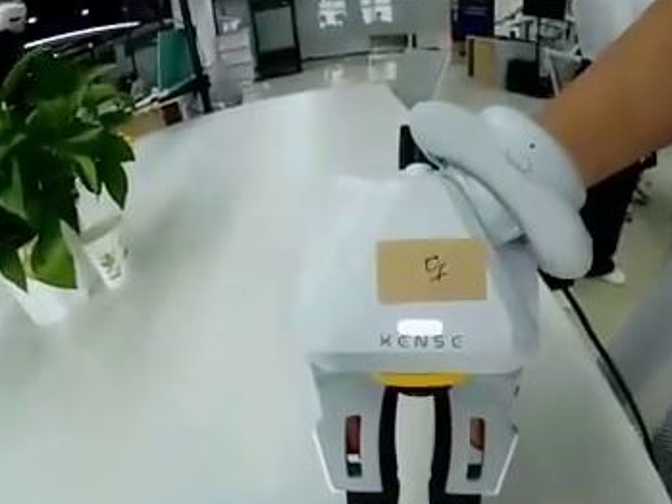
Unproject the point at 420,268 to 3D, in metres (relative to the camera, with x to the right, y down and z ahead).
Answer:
(0.020, 0.004, 0.093)

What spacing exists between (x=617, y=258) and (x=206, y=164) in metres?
1.77

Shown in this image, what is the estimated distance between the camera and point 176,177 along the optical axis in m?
0.88

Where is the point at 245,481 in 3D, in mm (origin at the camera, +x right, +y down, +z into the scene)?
(-71, 158, 252)

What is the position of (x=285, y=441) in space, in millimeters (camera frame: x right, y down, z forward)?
(-41, 137, 276)

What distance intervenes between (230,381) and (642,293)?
1.74 meters

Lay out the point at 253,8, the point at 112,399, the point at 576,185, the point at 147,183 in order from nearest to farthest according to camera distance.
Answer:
the point at 576,185
the point at 112,399
the point at 147,183
the point at 253,8

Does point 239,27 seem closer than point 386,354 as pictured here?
No

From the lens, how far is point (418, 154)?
5.18 inches

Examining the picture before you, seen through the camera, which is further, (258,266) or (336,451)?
(258,266)

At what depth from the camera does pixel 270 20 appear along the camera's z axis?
5281mm

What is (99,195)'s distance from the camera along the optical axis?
42.6 cm

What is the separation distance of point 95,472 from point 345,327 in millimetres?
322

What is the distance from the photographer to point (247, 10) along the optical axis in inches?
199.97

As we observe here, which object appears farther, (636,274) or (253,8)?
(253,8)

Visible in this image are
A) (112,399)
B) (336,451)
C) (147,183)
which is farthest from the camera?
(147,183)

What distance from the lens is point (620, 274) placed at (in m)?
1.48

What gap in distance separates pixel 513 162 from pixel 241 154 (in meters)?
0.89

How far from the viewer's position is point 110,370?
37.6 centimetres

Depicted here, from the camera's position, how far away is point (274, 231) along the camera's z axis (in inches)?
21.73

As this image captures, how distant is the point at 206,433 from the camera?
0.29 metres

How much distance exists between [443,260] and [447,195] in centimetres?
1.8

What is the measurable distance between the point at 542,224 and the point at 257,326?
13.28 inches
